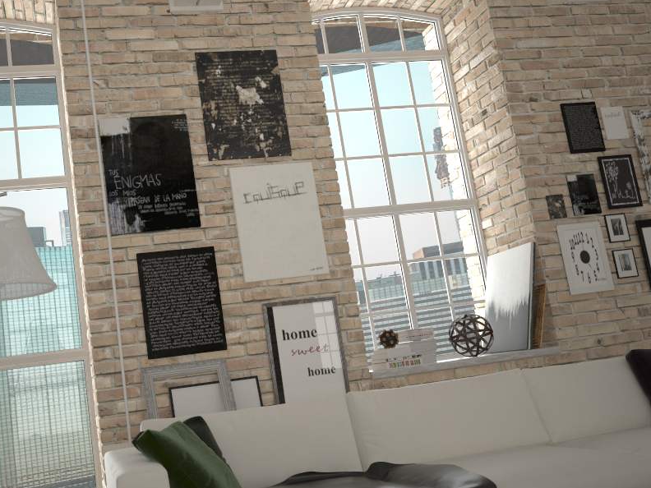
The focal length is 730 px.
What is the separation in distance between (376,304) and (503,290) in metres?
0.94

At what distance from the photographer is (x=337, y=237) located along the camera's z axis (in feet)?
16.6

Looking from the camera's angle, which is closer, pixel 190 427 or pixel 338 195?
pixel 190 427

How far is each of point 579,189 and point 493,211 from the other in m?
0.63

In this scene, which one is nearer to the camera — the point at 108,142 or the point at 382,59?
the point at 108,142

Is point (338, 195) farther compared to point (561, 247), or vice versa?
point (561, 247)

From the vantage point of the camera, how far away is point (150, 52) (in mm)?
4887

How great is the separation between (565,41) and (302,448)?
4148 mm

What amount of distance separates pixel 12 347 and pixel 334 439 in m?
2.65

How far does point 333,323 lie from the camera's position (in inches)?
194

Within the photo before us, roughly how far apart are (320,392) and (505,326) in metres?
1.64

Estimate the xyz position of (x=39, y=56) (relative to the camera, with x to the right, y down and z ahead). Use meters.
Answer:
(-2.15, -1.43, 5.33)

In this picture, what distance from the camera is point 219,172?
487 centimetres

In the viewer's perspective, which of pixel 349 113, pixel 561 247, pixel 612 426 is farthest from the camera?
pixel 349 113

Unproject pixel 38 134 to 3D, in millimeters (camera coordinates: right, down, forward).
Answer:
(-2118, -817, 5207)

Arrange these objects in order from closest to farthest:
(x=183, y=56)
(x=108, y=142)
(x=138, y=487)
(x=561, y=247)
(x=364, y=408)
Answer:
(x=138, y=487)
(x=364, y=408)
(x=108, y=142)
(x=183, y=56)
(x=561, y=247)

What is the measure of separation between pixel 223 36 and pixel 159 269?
1727 mm

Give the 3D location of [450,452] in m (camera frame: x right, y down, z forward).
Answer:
(0.57, 0.97, 3.51)

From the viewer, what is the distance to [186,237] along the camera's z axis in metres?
4.71

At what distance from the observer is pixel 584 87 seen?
598cm

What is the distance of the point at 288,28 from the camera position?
5.26m

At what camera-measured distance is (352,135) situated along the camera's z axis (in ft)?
19.8

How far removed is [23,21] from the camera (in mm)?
5294
